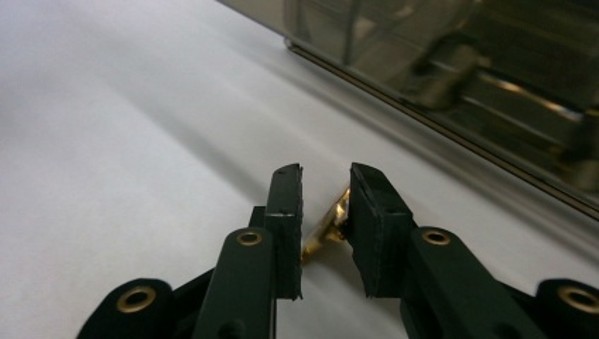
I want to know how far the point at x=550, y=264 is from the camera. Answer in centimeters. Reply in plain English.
The range from the camera to the point at x=550, y=264 is 12 centimeters.

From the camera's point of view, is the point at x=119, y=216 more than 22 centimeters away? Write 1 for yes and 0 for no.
0

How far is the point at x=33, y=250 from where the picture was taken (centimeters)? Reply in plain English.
The point at x=33, y=250 lies at roughly 11 centimeters from the camera.

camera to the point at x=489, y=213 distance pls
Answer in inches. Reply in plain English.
The distance between the lens and the point at x=489, y=213 is 5 inches.

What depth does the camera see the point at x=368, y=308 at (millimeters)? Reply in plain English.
In camera coordinates, the point at x=368, y=308 has a depth of 107 millimeters.

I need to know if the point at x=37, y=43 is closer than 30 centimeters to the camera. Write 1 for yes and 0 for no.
1

